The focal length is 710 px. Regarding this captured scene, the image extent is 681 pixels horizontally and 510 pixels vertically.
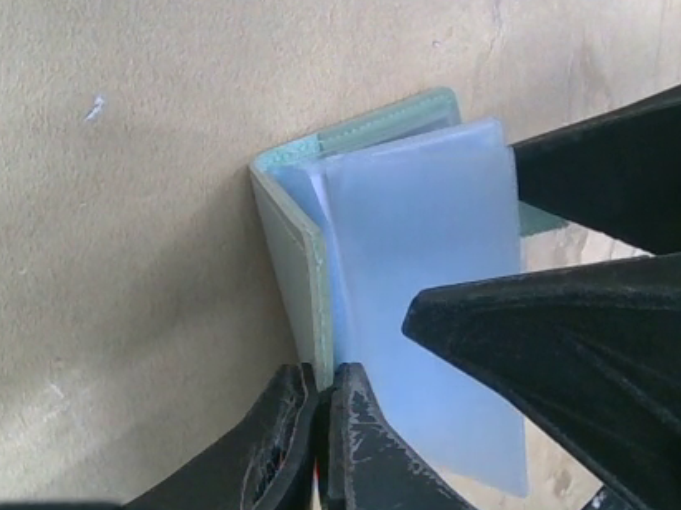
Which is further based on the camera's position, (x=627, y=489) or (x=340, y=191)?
(x=340, y=191)

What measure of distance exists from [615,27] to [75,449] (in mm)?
264

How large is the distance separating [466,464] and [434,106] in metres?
0.124

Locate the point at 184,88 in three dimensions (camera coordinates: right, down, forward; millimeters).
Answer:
(-39, -42, 182)

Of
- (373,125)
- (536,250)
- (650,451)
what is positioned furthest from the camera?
(536,250)

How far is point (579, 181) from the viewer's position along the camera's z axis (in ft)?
0.667

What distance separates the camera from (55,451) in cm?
17.2

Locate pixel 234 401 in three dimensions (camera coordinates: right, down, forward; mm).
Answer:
(-30, 41, 202)

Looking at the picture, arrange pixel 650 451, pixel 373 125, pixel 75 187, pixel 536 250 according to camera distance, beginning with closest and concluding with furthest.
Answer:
pixel 650 451 < pixel 75 187 < pixel 373 125 < pixel 536 250

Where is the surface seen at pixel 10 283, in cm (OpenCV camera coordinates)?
(-7.4, 0.7, 16.2)

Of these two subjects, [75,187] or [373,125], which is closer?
[75,187]

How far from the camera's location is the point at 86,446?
0.177 m

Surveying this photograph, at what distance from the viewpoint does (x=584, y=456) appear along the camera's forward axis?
5.98 inches

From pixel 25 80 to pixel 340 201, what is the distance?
0.086 m

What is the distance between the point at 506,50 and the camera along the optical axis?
0.845 ft

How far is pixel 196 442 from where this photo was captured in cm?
19.6

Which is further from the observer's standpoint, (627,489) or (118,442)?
(118,442)

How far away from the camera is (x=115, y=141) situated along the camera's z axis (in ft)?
0.567

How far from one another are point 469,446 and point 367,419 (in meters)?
0.150

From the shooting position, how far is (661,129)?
185 mm

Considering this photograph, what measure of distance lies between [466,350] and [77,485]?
0.332ft

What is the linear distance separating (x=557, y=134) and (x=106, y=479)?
5.97 inches

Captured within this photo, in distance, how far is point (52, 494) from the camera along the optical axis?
17.3 cm
